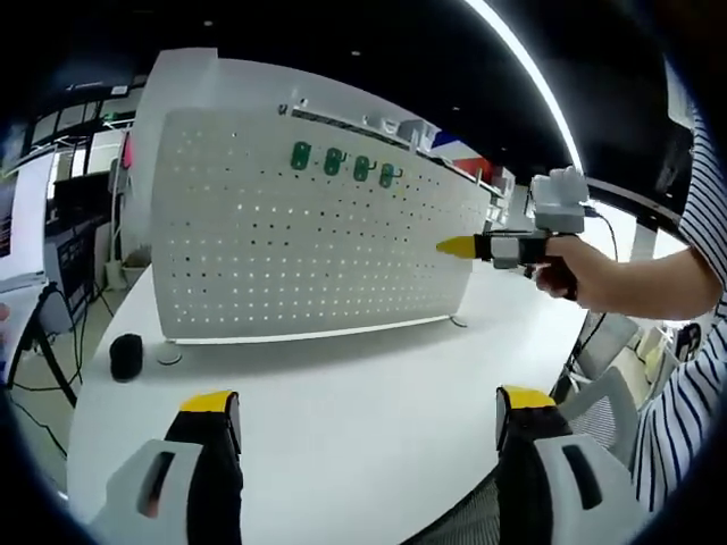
How far away from the viewer does the white perforated mounting plate at pixel <307, 233> sit? Measure in inches. Round it. ~14 inches
How far away from the viewer does the white table at pixel <341, 432> sit? Measure in inches. Round it. ~10 inches
How far away from the viewer does the surface at <317, 254> sit? Measure in inches. Round it. ~15 inches
